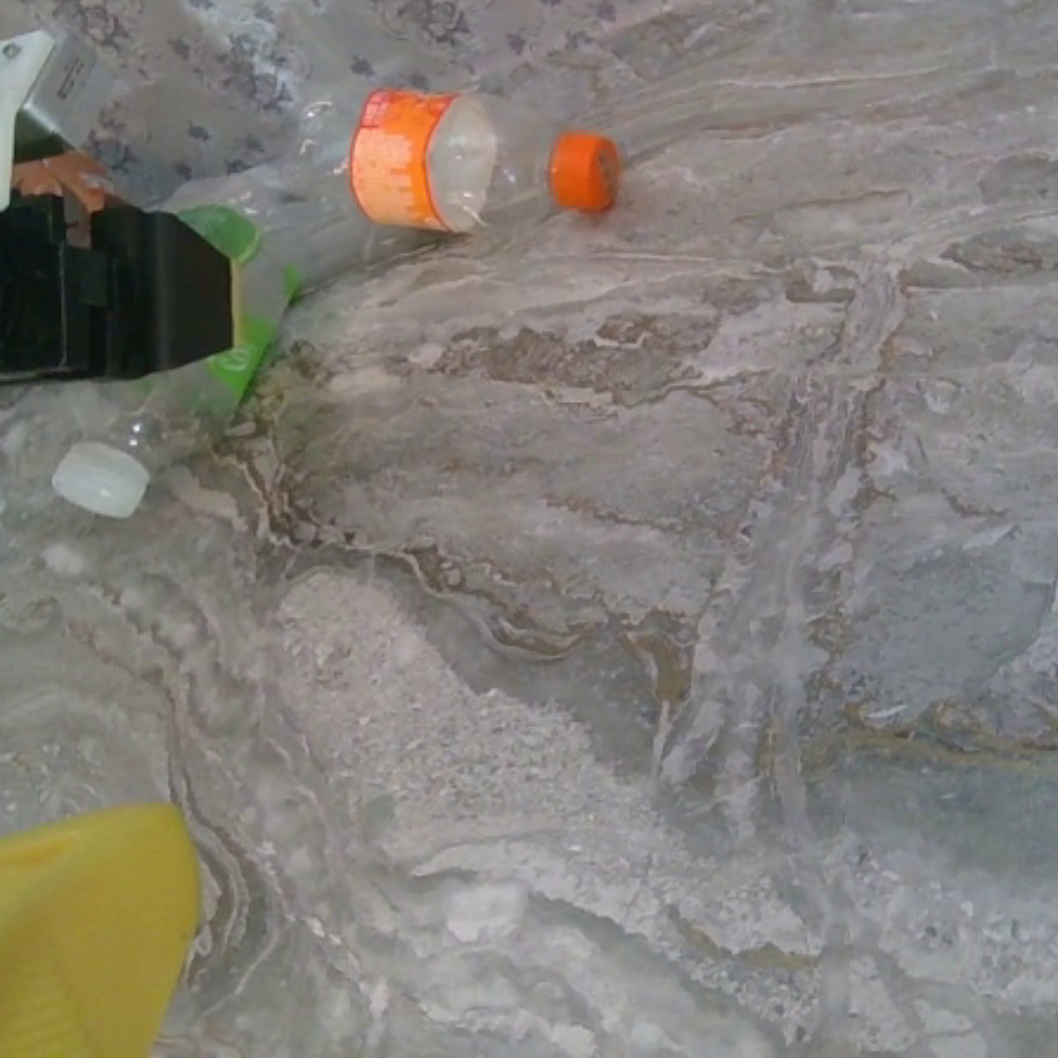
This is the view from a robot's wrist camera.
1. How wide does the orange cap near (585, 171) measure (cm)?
Roughly 3.2 cm
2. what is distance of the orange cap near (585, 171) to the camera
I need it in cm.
Roughly 37.3 cm
